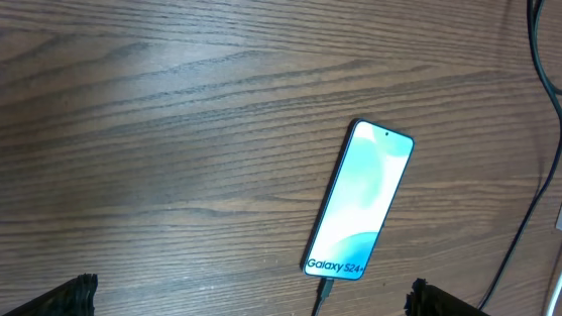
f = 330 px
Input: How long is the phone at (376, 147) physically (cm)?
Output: approximately 15.5 centimetres
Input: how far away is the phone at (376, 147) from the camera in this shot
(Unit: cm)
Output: approximately 30.8 centimetres
